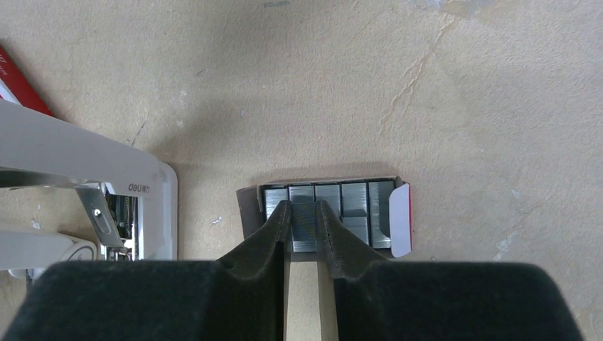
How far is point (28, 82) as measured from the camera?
0.159 m

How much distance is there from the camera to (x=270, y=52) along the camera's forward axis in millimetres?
150

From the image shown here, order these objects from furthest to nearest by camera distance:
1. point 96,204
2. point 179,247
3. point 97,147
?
point 179,247 → point 96,204 → point 97,147

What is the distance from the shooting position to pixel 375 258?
0.261 ft

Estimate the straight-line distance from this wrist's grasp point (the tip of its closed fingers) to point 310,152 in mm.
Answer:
28

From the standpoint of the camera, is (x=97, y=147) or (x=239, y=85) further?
(x=239, y=85)

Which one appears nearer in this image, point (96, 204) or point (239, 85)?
point (96, 204)

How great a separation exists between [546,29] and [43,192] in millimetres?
272

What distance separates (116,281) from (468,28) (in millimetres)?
166

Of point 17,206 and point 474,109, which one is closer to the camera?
point 474,109

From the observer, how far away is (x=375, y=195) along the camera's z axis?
0.497ft

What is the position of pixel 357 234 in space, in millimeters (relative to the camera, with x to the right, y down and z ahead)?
(25, 29, 153)

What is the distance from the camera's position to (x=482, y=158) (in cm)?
15.3

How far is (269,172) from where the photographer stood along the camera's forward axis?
0.527ft

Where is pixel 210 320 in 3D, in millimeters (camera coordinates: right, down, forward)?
(-11, 16, 35)

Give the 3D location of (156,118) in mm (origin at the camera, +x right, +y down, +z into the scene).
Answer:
(-79, -30, 160)

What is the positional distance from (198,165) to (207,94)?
37 millimetres

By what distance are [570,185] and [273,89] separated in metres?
0.156

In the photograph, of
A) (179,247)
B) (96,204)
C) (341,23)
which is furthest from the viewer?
(179,247)

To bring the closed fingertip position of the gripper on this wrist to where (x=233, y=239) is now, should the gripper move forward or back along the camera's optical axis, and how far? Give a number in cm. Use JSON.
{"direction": "forward", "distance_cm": 1.9}

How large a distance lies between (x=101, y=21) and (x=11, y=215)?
122 mm

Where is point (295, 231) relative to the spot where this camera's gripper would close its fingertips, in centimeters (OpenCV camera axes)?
(-0.4, 1.3, 0.5)

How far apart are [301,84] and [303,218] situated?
0.217 feet

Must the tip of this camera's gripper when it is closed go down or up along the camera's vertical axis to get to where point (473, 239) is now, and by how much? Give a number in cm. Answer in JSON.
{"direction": "down", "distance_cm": 1.8}

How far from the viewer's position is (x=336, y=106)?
153 millimetres

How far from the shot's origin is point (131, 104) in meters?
0.159

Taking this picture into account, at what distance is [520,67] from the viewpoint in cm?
14.4
